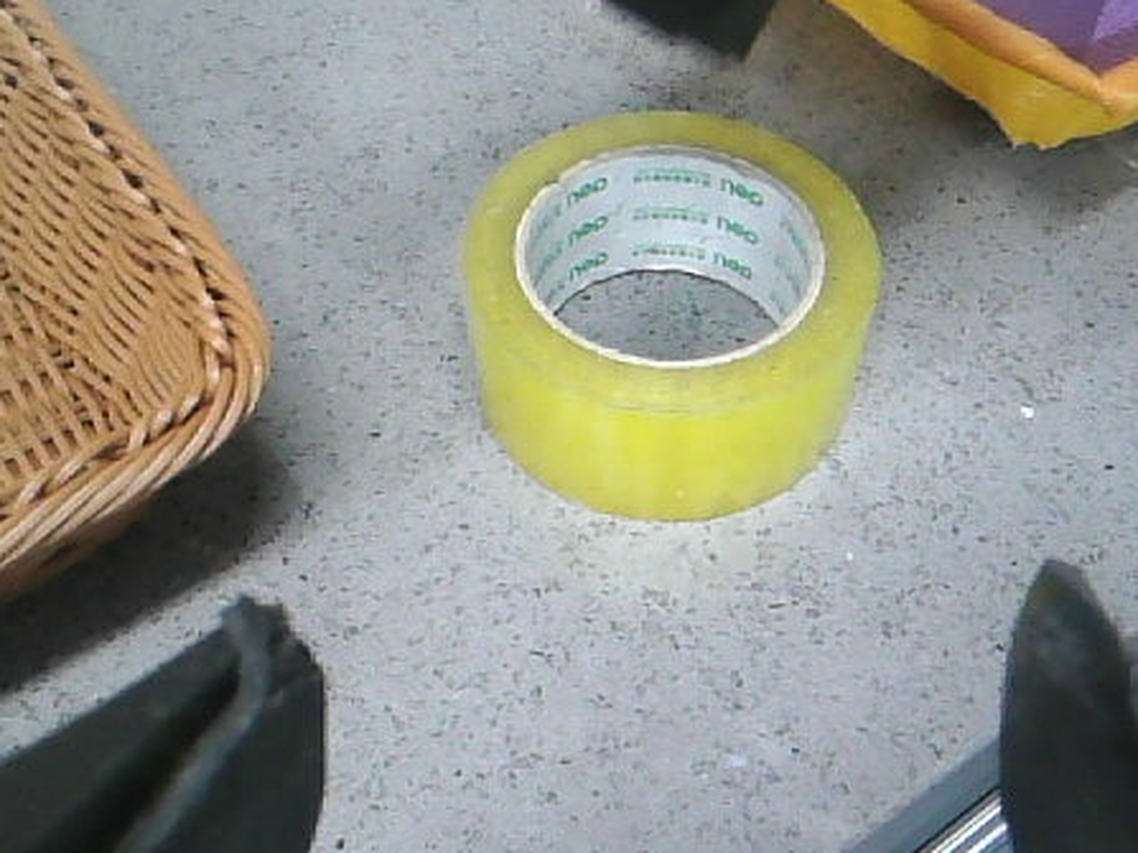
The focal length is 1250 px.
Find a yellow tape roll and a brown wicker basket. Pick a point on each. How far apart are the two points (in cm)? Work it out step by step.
Yellow tape roll: at (709, 197), depth ≈ 36.6 cm
Brown wicker basket: at (70, 329), depth ≈ 34.2 cm
Offset in the image plane ≈ 17.9 cm
Depth offset = 36.6 - 34.2 = 2.4 cm
Total distance = √(offset in the image plane² + depth offset²) = √(17.9² + 2.4²) = 18.1 cm
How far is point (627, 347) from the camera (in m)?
0.38
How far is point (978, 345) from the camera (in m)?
0.38
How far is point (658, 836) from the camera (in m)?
0.28
